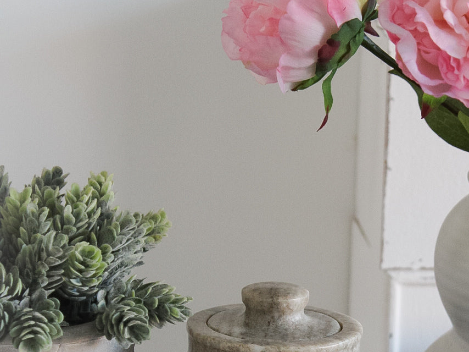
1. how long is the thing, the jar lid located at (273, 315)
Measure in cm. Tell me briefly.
Around 7.4 centimetres long.
